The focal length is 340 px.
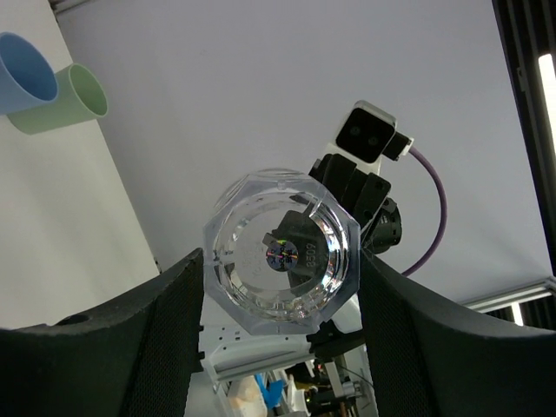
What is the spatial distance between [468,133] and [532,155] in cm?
16.0

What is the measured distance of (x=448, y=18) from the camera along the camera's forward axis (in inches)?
29.53

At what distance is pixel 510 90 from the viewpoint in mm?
773

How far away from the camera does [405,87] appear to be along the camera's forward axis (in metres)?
0.79

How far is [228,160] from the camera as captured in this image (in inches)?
33.13

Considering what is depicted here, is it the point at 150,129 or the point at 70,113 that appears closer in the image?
the point at 70,113

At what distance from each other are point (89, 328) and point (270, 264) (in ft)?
0.26

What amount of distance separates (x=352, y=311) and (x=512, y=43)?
2.262 feet

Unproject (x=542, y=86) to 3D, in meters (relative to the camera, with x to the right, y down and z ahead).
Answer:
(0.567, -0.270, 0.736)

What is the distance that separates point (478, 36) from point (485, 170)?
303 millimetres

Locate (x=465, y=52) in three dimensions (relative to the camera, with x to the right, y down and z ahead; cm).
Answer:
(41.2, -35.6, 76.2)

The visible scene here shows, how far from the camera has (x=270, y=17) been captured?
0.77 m

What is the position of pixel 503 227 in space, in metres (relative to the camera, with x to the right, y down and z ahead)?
(0.549, 0.043, 0.840)

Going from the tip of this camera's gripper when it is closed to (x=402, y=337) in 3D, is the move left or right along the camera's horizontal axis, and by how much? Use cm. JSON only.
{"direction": "right", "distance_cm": 3.0}

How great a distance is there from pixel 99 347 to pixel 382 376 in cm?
7.6

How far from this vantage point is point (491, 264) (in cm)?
86.2

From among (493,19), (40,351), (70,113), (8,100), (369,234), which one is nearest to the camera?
(40,351)

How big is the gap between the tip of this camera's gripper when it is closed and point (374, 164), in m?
0.19

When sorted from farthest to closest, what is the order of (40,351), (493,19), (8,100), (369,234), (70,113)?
(493,19) → (70,113) → (8,100) → (369,234) → (40,351)

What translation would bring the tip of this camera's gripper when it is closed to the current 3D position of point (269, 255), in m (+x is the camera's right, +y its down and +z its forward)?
(-0.004, 0.000, -0.012)

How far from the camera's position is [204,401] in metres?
0.77

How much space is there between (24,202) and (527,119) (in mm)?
1008

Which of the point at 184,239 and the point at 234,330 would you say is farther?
the point at 184,239

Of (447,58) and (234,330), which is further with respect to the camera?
(447,58)

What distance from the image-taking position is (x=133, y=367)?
0.08 m

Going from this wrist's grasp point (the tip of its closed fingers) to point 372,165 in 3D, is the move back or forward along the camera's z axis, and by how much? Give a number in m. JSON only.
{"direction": "forward", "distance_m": 0.159}

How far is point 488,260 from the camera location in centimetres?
85.9
